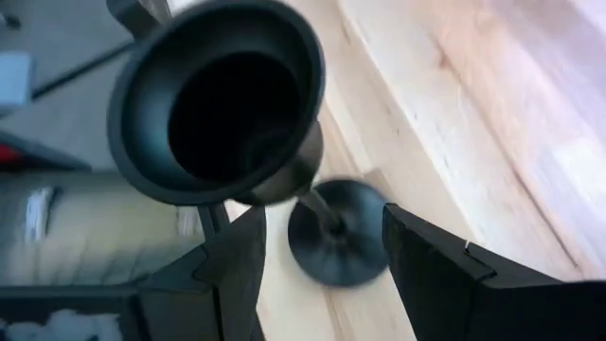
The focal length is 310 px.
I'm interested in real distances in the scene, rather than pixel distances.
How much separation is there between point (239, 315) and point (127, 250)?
0.517 metres

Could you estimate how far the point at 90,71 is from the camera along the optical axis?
1.497 metres

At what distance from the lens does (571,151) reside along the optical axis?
0.184 metres

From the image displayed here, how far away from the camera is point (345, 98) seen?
0.746ft

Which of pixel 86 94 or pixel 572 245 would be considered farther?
pixel 86 94

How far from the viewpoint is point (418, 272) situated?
8.2cm

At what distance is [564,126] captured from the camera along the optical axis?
0.188m

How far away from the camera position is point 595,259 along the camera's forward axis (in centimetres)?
16.8

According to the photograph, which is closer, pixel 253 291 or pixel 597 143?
pixel 253 291

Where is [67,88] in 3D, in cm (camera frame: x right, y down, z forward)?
(-114.8, -39.6, 150.2)

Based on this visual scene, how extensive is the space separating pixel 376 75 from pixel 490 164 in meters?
0.098

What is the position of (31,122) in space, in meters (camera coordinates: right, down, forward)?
(-1.318, -0.227, 1.494)

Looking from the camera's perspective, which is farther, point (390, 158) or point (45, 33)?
point (45, 33)

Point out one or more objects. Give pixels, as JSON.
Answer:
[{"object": "black candle stick holder", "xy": [333, 230]}]

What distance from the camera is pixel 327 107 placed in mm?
229

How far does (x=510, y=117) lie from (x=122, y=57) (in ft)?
5.559

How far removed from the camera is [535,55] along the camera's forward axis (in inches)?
8.00

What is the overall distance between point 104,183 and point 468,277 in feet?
1.926
